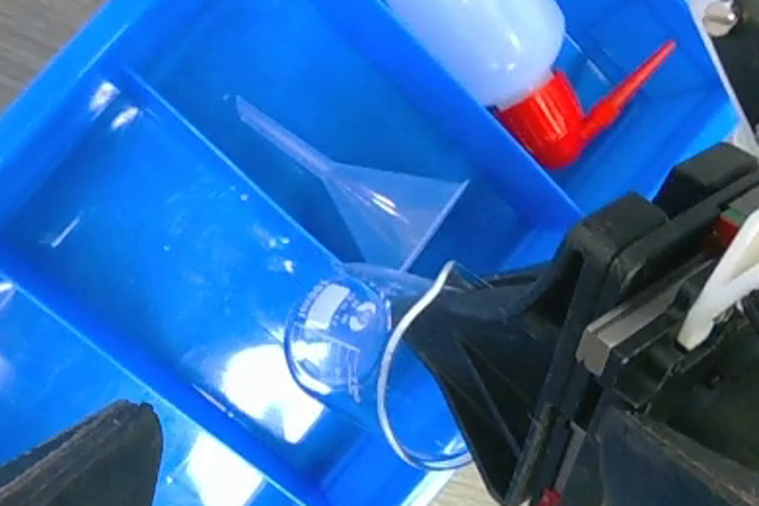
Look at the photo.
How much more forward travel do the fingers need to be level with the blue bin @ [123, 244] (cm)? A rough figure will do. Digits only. 15
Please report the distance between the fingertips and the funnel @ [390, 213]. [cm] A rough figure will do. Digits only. 19
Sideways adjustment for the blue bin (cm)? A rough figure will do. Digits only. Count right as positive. -11
